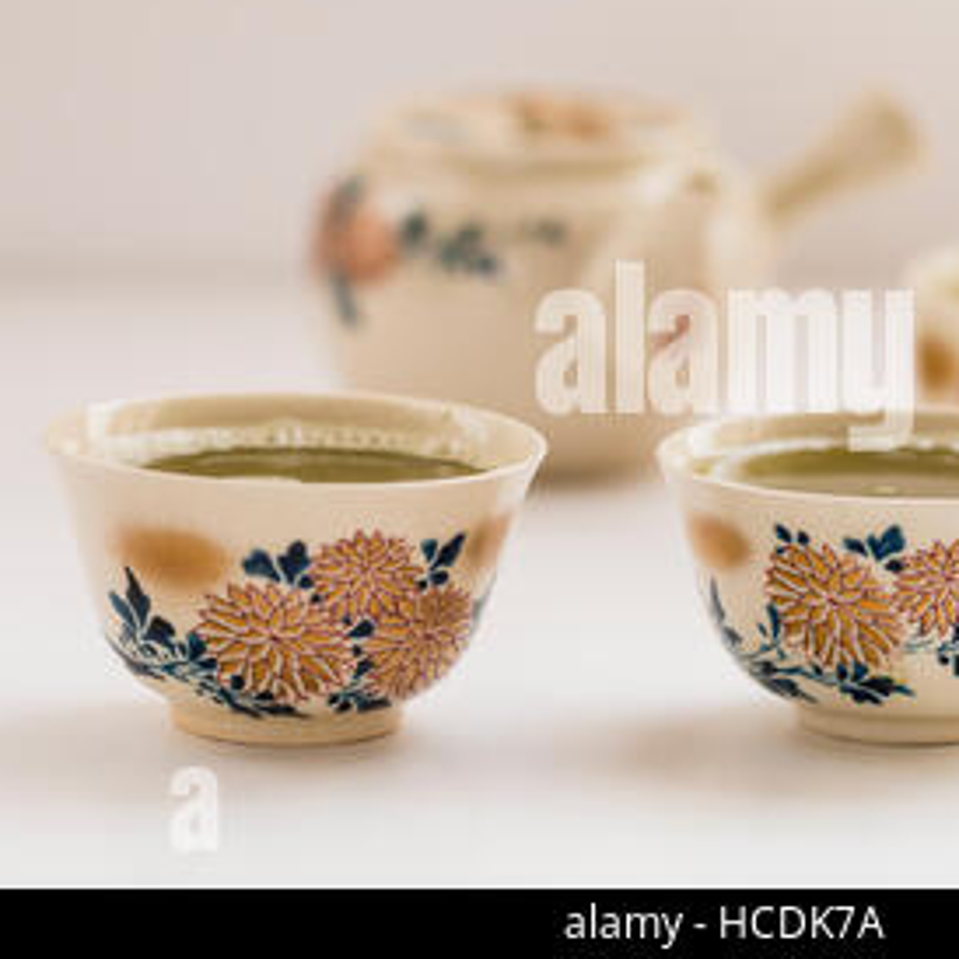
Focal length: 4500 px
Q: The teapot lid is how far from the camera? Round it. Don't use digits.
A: one hundred six centimetres
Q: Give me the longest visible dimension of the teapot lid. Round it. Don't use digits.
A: eight centimetres
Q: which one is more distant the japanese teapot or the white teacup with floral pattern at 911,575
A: the japanese teapot
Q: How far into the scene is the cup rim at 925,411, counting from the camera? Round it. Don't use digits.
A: eighty-five centimetres
